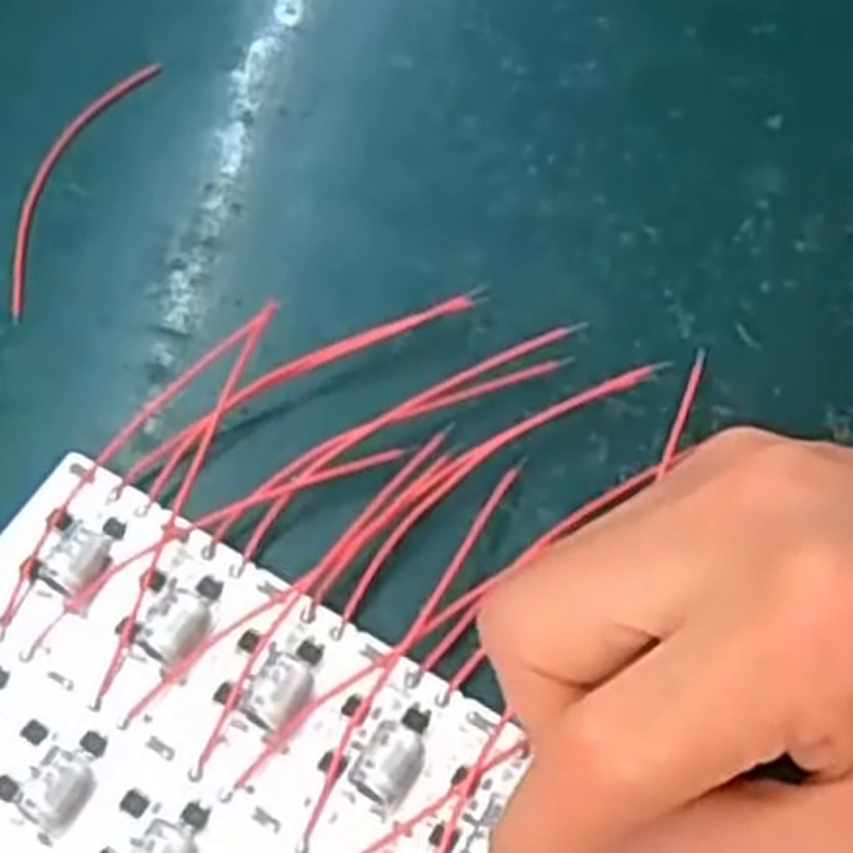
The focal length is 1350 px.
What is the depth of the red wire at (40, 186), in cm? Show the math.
Opposite edges: (152, 64), (9, 315)
Real size ≈ 7.4 cm
Size in the image = √((152 − 9)² + (315 − 64)²) = 289 px
Depth = focal length × real size / size in the image = 1350 × 7.4 / 289 = 34.6 cm
